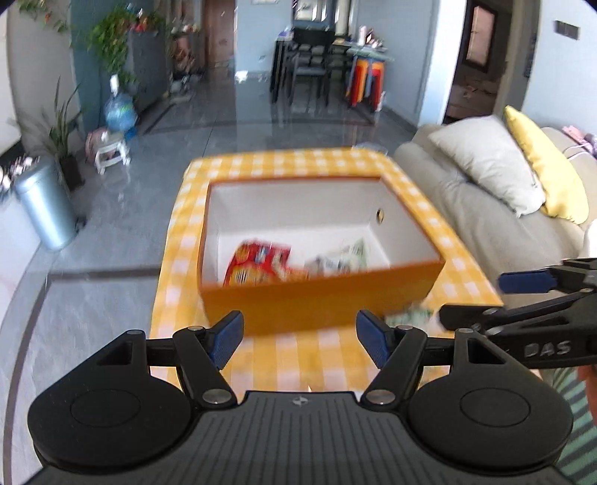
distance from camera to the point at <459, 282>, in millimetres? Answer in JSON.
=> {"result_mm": 431}
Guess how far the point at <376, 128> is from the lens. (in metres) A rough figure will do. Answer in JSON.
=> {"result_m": 2.25}
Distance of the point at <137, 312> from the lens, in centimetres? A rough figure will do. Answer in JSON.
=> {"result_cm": 77}
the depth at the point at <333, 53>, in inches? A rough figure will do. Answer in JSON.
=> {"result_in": 105}
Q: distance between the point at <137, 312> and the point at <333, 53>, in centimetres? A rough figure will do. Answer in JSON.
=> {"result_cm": 328}
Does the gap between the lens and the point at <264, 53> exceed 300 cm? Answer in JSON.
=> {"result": true}
